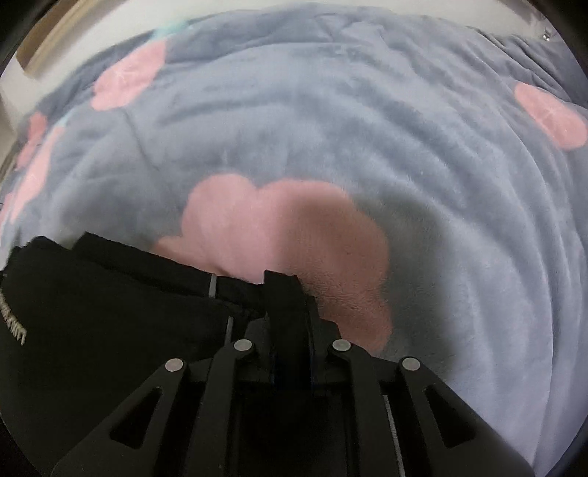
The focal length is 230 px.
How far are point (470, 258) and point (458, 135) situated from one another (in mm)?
101

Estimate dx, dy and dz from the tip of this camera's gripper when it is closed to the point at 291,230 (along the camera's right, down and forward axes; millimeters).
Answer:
(-2, -44, 1)

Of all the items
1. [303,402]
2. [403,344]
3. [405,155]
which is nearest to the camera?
[303,402]

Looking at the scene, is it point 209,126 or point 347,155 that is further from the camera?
point 209,126

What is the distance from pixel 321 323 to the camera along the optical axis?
0.095 m

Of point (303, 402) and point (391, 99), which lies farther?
point (391, 99)

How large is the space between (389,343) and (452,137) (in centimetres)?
15.8

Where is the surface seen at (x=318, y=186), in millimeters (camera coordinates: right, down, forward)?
(16, -35, 137)

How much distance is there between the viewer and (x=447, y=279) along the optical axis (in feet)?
0.356

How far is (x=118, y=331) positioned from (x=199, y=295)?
7.0cm

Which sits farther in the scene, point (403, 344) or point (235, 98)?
point (235, 98)

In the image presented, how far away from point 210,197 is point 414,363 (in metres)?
0.150

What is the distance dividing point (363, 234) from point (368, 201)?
0.021 m

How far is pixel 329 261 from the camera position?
0.122 m

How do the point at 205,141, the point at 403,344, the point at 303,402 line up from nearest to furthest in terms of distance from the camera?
the point at 303,402 < the point at 403,344 < the point at 205,141

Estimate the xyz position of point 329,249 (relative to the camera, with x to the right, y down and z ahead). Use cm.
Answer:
(2.0, 0.3, 12.4)

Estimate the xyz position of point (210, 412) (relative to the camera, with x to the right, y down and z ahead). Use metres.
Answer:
(-0.022, 0.044, 0.044)

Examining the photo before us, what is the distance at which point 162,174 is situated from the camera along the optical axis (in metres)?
0.160

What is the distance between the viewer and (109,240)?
136mm

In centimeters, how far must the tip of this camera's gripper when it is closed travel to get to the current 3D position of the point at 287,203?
6.1

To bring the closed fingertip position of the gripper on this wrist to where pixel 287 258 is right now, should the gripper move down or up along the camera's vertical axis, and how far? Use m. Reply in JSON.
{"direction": "up", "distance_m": 0.028}

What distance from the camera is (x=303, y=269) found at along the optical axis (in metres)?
0.123

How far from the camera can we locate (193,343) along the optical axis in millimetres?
111

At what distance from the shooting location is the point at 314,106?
159 mm

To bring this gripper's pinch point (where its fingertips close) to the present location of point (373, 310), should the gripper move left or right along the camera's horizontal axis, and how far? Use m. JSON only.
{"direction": "right", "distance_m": 0.042}

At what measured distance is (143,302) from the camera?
0.395ft

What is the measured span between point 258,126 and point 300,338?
6.07 inches
